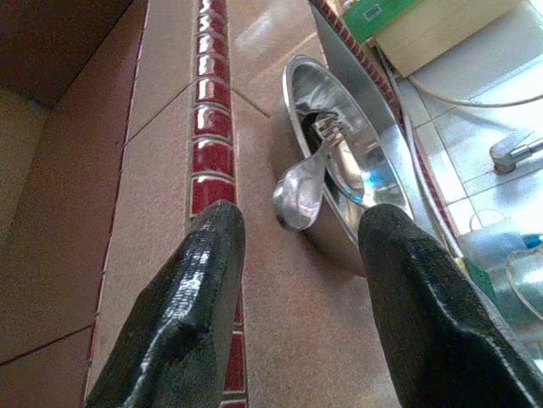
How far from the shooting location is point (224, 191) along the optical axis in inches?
5.62

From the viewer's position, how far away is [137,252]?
162mm

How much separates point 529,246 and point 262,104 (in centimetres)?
47.2

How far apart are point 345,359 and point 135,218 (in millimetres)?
125

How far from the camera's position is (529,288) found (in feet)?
1.365

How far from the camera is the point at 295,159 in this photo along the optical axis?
0.548 feet

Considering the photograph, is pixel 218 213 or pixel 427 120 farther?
pixel 427 120

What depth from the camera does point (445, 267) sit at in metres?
0.065

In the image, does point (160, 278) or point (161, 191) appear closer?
point (160, 278)

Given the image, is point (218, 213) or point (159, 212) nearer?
point (218, 213)

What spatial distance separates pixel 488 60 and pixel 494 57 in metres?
0.010

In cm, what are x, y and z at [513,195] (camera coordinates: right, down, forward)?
(39.5, -0.7, 55.7)

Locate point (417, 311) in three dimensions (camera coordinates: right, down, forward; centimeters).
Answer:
(2.7, 2.1, 6.3)

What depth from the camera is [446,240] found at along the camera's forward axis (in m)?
0.505

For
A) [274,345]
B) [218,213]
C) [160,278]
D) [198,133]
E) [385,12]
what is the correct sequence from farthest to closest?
[385,12], [198,133], [274,345], [218,213], [160,278]

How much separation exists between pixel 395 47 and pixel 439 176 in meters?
0.262

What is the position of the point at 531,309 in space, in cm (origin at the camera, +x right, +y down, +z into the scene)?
(30.7, 13.1, 40.5)

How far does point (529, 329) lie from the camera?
40.8 cm

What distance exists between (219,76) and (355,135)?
140 mm

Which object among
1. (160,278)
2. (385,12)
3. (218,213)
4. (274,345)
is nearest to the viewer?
(160,278)

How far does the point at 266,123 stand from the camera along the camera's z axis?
7.53 inches

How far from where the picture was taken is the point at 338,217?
0.163m

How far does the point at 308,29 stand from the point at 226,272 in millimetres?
354
